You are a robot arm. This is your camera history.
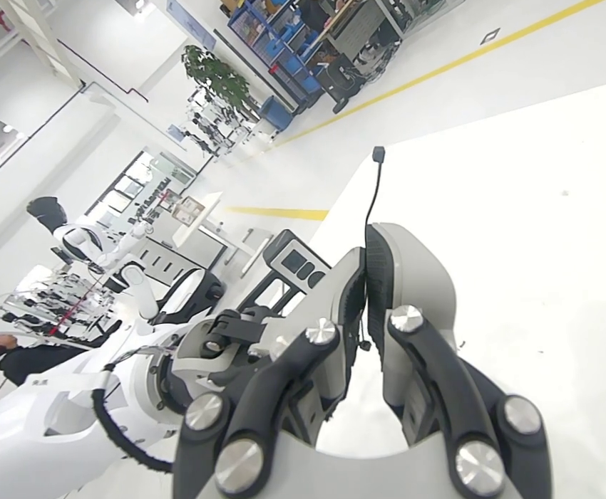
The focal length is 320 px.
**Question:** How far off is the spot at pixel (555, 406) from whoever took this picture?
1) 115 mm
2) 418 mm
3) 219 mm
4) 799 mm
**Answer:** 3

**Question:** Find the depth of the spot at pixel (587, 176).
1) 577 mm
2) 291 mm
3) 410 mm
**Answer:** 2

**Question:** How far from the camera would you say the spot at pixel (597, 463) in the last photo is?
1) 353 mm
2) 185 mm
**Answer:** 2

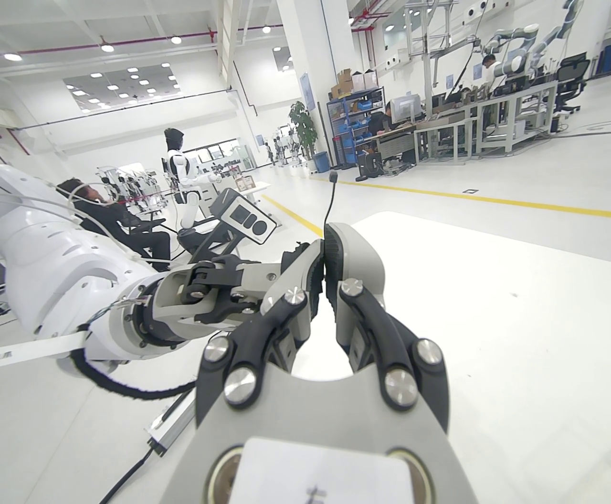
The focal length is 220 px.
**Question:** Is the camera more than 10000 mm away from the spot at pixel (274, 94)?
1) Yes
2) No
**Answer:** 2

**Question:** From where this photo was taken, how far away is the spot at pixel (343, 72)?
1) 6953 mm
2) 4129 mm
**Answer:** 2

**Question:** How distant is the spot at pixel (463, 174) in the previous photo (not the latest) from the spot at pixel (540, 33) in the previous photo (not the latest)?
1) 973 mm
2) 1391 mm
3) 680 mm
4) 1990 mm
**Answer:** 4

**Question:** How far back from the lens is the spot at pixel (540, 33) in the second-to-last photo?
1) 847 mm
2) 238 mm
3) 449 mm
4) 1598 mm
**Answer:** 4

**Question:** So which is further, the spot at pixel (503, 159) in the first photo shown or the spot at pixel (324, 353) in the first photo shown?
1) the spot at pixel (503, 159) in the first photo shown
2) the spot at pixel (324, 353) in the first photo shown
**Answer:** 1

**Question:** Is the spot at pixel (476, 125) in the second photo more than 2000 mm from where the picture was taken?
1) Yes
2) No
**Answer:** 1

